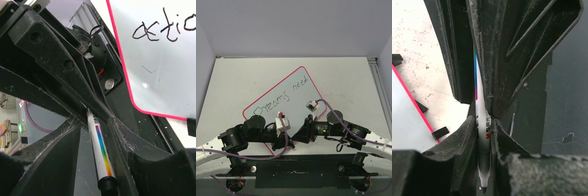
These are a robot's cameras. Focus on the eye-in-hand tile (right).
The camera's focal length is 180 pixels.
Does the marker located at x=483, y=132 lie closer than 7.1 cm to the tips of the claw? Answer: yep
